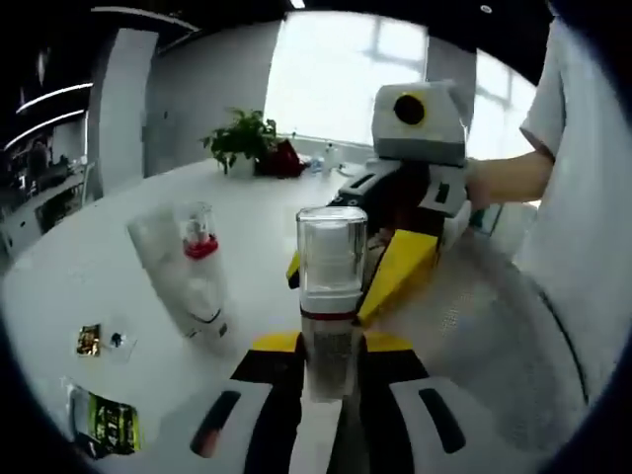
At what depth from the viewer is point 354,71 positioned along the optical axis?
174.7cm

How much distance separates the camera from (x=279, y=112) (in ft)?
6.960

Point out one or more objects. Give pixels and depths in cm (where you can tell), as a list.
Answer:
- potted plant (245, 146): 84.5 cm
- green sachet (104, 425)
- red collar (201, 249): 20.1 cm
- tall bottle (330, 316): 8.3 cm
- white table (109, 286)
- white tube (204, 286): 17.0 cm

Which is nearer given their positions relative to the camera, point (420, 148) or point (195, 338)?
point (420, 148)

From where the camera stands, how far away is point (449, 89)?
0.105 m

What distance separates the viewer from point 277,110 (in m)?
2.112

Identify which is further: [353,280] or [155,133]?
[155,133]

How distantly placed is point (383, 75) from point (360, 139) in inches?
32.76

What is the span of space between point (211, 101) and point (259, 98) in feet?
2.324

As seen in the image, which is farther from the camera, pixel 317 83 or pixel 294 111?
pixel 294 111

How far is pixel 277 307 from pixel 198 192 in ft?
2.154

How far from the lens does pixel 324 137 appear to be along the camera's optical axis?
7.168 ft

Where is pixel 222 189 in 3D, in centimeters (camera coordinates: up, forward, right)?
(19.6, 77.6, -40.0)

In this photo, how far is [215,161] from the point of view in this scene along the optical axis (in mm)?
1307

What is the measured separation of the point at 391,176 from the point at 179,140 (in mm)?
3317

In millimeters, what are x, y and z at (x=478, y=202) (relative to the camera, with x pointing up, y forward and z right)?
(36, 173, 167)

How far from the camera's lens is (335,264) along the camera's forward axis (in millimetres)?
82

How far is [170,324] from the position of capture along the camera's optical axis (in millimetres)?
232
